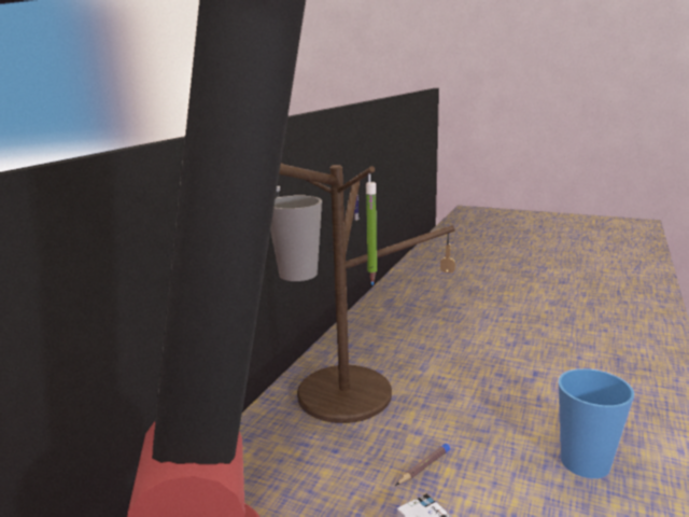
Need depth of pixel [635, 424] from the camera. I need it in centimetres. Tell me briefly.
79.9 centimetres or so.
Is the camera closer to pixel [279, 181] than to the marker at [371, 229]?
No
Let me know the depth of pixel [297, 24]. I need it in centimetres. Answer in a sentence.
It's about 42.3 centimetres away.
